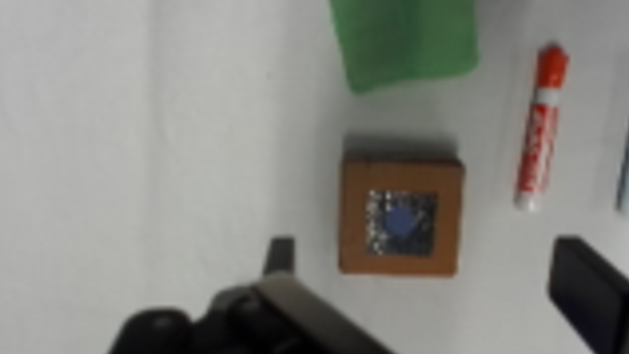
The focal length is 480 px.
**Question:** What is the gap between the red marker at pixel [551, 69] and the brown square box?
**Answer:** 51 mm

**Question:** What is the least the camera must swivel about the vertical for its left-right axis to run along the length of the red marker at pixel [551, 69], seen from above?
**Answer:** 87 degrees

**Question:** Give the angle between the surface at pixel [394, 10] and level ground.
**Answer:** 19 degrees

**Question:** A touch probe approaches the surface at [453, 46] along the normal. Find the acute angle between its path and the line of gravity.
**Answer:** 34 degrees

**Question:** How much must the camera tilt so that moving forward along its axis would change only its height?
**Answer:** 13 degrees

